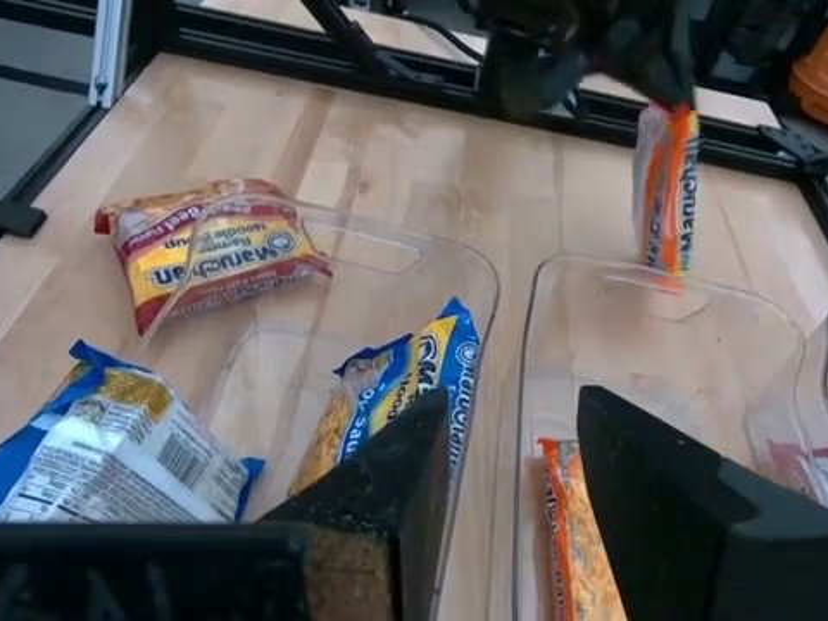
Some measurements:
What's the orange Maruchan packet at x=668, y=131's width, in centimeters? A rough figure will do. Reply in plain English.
The orange Maruchan packet at x=668, y=131 measures 4 cm across.
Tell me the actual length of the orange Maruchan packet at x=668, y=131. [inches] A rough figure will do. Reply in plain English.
End to end, the orange Maruchan packet at x=668, y=131 spans about 4 in.
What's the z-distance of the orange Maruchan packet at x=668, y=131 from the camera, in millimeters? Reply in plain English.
Relative to the camera, the orange Maruchan packet at x=668, y=131 sits at a depth of 378 mm.
